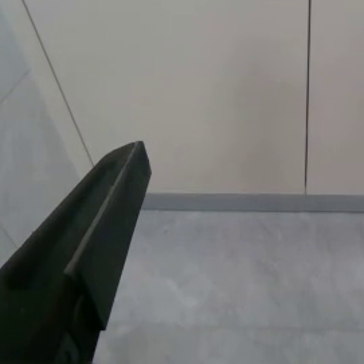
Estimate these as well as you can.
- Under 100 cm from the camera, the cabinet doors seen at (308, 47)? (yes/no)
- yes
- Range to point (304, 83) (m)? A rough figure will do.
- 0.67 m
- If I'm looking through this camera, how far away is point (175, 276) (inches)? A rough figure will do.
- 37 in
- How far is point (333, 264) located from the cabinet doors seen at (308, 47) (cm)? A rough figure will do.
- 47 cm
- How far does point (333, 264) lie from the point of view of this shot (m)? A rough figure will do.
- 0.88 m
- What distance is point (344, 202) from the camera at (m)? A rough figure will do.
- 0.94 m
